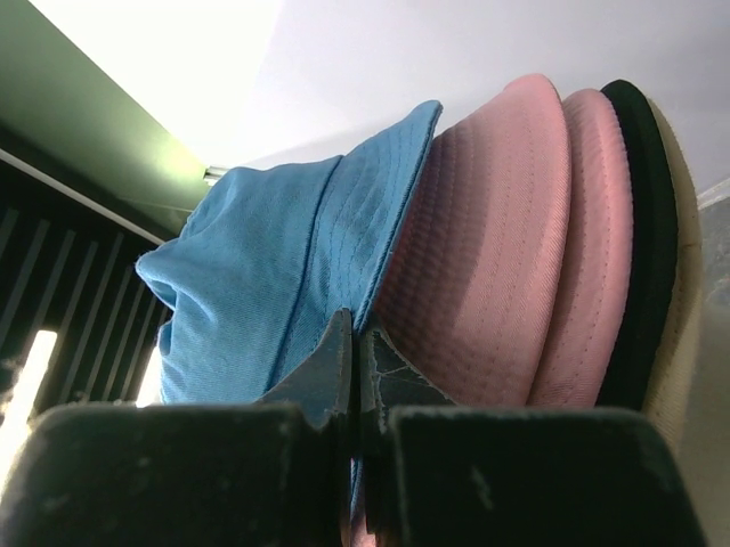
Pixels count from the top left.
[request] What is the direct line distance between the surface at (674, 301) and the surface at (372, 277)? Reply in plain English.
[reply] They're about 0.083 meters apart.
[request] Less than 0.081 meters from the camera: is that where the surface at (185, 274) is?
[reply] No
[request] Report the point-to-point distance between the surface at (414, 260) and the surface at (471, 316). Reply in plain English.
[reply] My estimate is 0.027 meters.
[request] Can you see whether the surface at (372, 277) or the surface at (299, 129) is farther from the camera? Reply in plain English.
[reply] I think the surface at (299, 129).
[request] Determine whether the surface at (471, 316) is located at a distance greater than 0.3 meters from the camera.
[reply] No
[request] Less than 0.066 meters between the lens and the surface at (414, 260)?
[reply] No
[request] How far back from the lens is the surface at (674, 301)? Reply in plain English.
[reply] It's roughly 0.119 meters from the lens.
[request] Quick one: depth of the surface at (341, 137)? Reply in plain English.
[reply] Depth: 0.734 meters.
